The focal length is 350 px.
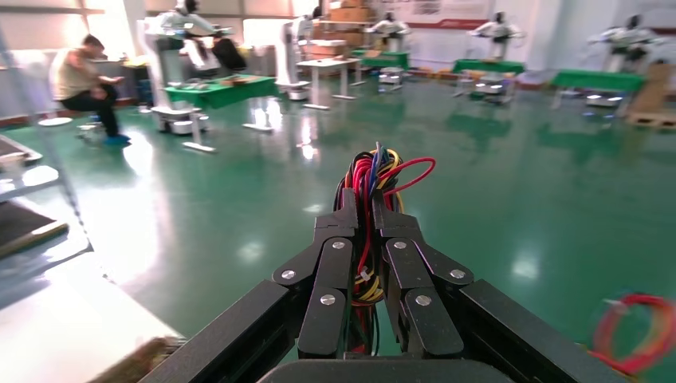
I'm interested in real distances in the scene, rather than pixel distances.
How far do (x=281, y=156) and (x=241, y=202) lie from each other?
873 millimetres

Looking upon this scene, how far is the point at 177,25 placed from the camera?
330.2 centimetres

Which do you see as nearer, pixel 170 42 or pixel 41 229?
pixel 41 229

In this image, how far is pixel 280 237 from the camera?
83.38 inches

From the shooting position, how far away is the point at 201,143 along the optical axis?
3637mm

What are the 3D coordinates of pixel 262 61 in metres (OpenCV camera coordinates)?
(-1.396, -2.403, 6.233)

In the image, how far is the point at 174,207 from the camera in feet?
8.142

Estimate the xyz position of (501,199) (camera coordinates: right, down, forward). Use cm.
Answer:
(118.7, 3.1, 254.8)

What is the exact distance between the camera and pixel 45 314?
0.837m

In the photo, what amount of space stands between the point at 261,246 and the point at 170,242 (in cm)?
57.3

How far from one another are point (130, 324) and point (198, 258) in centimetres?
119.9

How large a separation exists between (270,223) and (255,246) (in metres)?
0.250

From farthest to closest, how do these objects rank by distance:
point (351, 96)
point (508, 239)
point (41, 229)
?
point (351, 96) > point (508, 239) > point (41, 229)

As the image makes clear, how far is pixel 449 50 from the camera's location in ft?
22.278

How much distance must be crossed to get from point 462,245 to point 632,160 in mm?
2357

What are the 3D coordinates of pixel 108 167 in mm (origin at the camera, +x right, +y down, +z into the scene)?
(-2136, -255, 3182)

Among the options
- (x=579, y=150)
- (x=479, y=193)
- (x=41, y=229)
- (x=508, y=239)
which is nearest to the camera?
(x=41, y=229)

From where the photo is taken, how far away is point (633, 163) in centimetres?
313.6

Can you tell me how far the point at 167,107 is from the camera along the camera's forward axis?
3773 millimetres

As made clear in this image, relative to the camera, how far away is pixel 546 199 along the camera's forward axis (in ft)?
8.360

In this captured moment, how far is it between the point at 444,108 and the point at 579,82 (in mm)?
1976

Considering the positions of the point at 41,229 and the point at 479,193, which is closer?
the point at 41,229

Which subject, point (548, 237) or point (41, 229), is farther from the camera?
point (548, 237)
